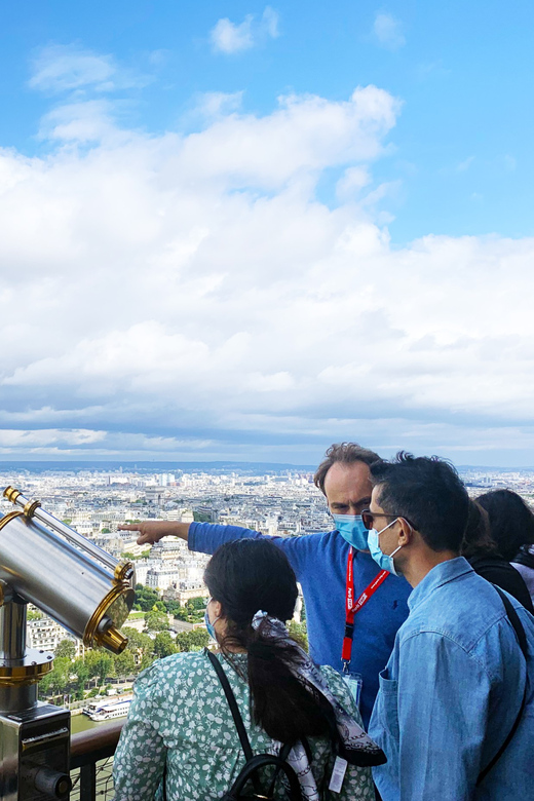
**what depth is the red lanyard at
(Unit: m)**
2.8

